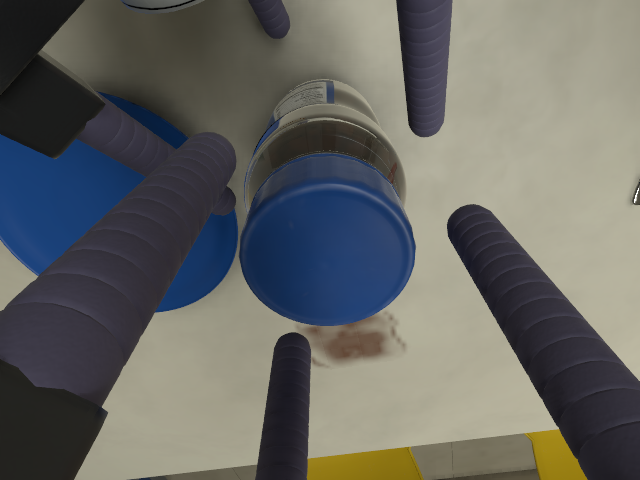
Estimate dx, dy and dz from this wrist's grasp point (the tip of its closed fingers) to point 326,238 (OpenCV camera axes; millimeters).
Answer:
(0, -3, -18)

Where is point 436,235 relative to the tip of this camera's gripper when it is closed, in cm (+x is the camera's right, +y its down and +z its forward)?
(10.1, -0.6, 17.6)

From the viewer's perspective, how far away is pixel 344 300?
0.14 m

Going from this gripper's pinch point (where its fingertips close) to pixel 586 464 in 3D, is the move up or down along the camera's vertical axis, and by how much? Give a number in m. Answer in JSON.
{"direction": "down", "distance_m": 0.036}

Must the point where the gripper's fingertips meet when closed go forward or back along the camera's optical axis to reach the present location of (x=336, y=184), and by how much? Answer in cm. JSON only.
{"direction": "back", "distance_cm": 2.9}

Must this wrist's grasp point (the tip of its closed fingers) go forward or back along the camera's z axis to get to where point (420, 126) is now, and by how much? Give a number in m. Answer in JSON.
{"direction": "forward", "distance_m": 0.024}

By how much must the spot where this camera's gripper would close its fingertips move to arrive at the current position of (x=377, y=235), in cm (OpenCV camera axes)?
(1.8, -0.4, -1.9)

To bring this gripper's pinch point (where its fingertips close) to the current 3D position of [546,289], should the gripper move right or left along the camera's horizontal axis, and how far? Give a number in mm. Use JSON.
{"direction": "right", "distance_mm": 52}

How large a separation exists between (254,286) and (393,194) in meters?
0.06

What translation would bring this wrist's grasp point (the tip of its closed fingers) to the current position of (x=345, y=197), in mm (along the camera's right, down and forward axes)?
(6, -16, -26)

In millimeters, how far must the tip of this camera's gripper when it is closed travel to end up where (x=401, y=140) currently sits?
164

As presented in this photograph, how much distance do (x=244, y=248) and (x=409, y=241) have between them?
0.06 metres

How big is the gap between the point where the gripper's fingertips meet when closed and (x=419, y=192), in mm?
178

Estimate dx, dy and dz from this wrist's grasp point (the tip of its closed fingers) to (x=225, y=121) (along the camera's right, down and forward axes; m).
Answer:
(-0.072, -0.090, 0.123)

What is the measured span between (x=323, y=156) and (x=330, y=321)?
6.5cm

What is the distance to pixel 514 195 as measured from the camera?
0.30 metres

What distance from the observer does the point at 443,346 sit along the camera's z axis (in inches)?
15.45

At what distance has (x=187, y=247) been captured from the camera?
7.3 cm

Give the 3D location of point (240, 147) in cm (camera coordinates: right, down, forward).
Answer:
(-6.1, -7.1, 27.4)

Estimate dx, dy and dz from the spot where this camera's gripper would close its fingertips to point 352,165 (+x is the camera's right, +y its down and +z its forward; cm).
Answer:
(0.9, -2.9, -1.5)
